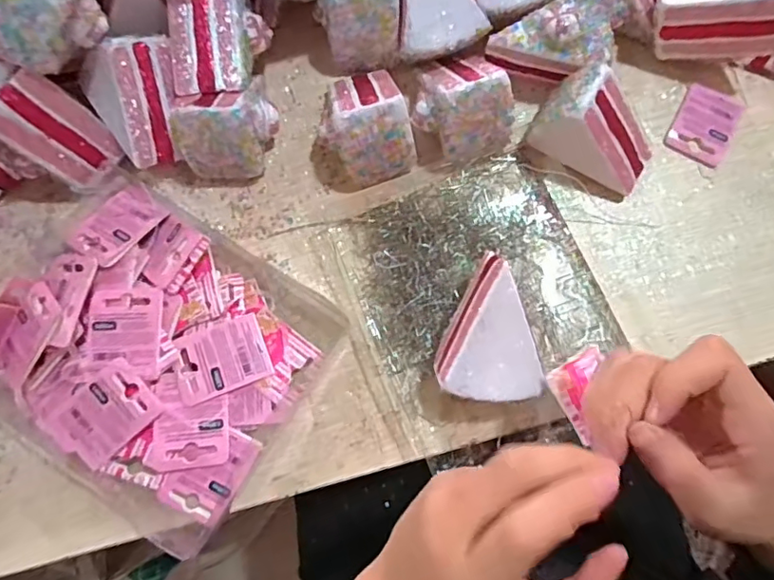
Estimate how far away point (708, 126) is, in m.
0.421
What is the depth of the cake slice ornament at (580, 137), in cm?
38.8
